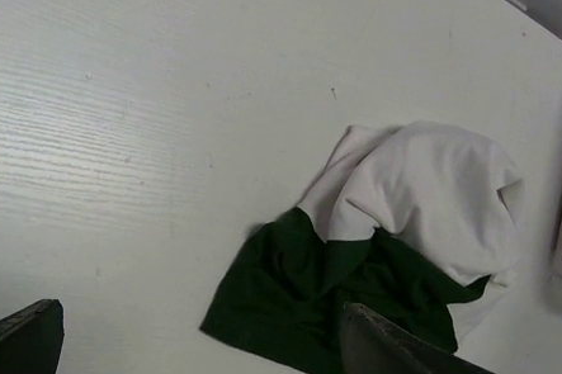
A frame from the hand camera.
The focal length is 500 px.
With respect to the gripper tips, the lateral displacement of the dark green t-shirt at pixel <308, 297> is 8 centimetres to the right.
For the fingertips to be even with the dark green t-shirt at pixel <308, 297>, the arm must advance 15 centimetres.
